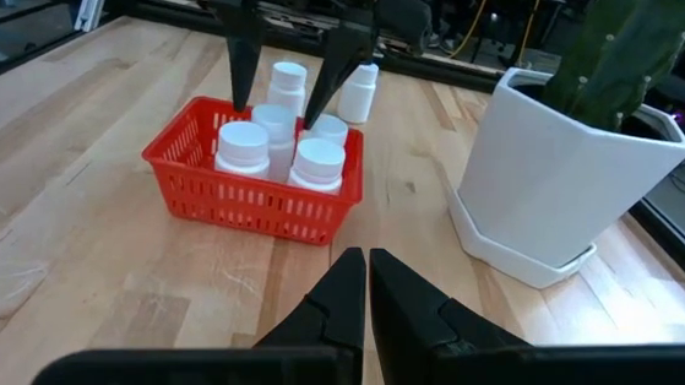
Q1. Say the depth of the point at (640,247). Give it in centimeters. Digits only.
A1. 41.8

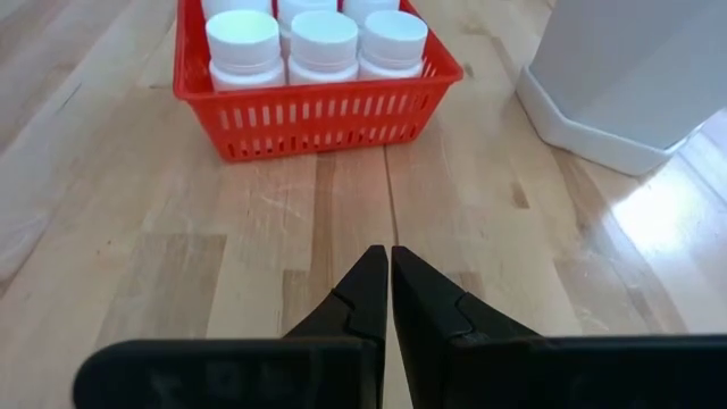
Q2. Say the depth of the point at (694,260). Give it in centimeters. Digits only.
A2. 21.6

